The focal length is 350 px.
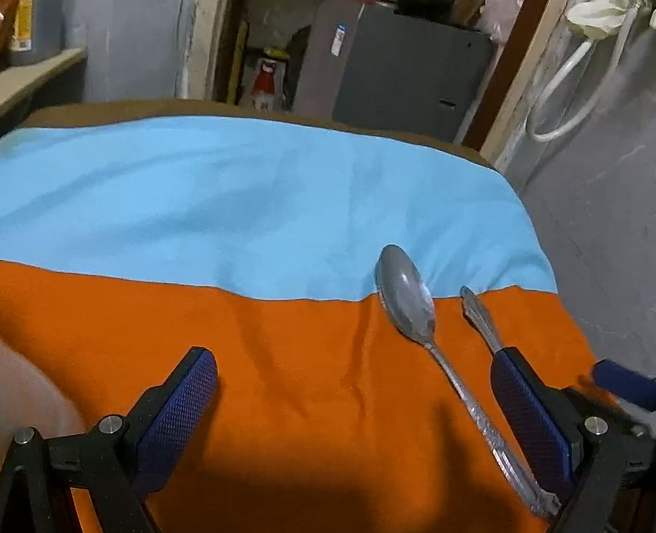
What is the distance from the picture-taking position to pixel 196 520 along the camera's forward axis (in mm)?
92

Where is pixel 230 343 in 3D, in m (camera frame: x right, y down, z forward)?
(-0.043, 0.034, 0.147)

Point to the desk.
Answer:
(64, 112)

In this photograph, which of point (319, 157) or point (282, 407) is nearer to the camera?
point (282, 407)

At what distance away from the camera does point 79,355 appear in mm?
118

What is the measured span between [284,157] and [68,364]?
0.18 meters

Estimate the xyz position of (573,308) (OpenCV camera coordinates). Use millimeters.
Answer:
(567, 104, 665)

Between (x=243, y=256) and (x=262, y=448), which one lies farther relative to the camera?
(x=243, y=256)

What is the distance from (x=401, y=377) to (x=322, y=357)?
3.8 centimetres

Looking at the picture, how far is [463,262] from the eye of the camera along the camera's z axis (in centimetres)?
22.3

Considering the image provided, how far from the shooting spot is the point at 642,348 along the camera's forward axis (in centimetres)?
47.0

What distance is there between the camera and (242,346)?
0.15 m

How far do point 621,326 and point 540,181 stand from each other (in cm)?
42.9

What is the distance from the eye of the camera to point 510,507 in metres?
0.11

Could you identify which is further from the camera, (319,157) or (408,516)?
(319,157)

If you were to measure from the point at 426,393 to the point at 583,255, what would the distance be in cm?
72.7

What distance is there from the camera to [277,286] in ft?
0.58

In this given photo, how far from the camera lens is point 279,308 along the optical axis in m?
0.17
